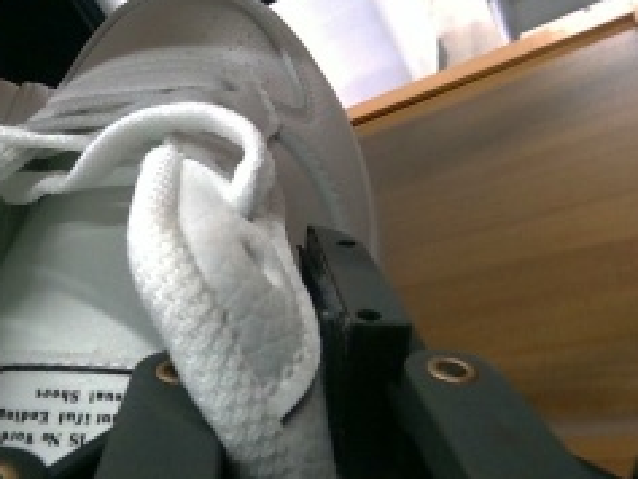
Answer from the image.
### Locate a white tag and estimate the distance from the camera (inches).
(63, 410), 3.6 inches

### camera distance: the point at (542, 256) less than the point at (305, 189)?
no

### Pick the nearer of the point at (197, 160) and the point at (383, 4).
the point at (197, 160)

